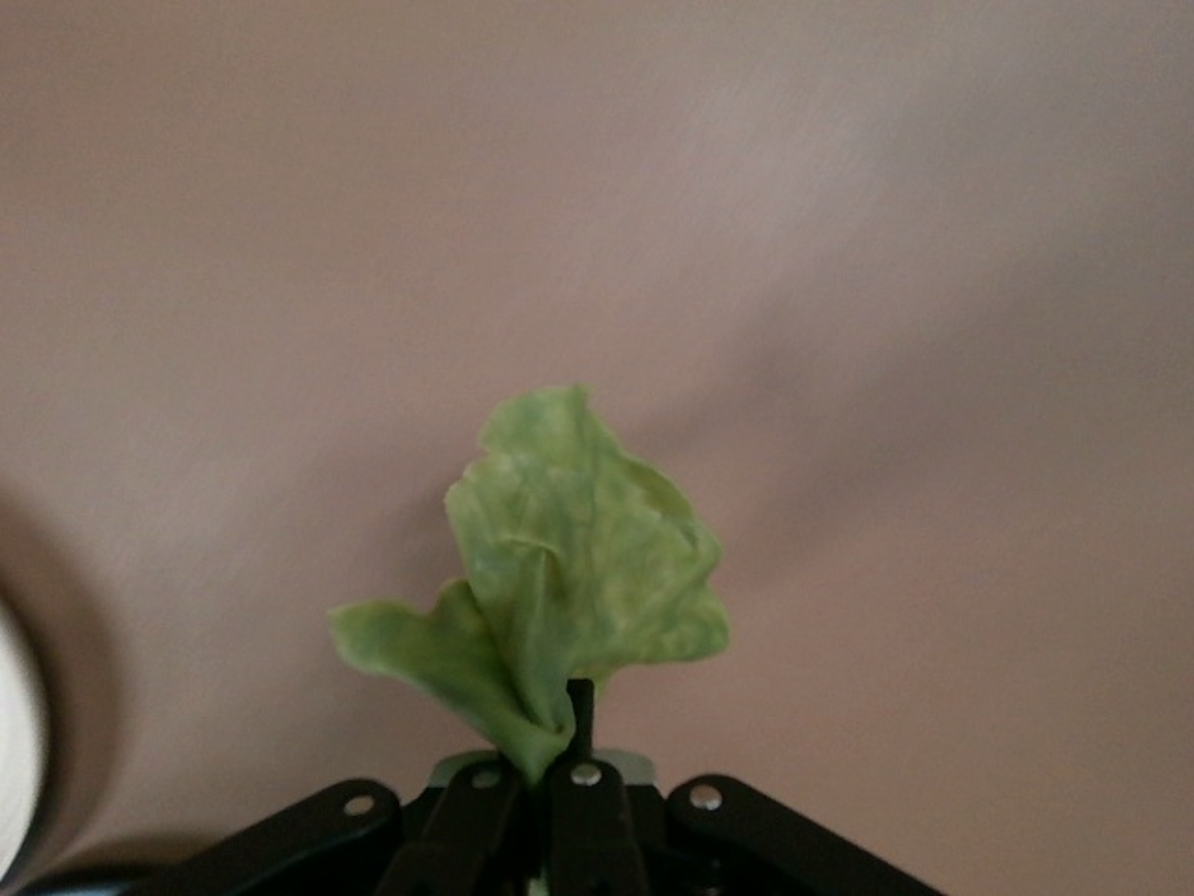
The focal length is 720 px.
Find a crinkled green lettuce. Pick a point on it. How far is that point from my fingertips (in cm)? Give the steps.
Where the fingertips would meet: pixel (553, 714), depth ≈ 16.4 cm
Crinkled green lettuce: pixel (590, 559), depth ≈ 14.0 cm
Forward = object depth - fingertip depth = 14.0 - 16.4 = -2.4 cm
Right of the fingertips ≈ 0.9 cm
Down from the fingertips ≈ -3.9 cm
Straight-line distance = √(forward² + right² + down²) = √((-2.4)² + 0.9² + (-3.9)²) = 4.7 cm
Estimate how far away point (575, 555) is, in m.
0.138
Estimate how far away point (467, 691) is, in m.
0.129
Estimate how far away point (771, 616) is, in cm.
28.7
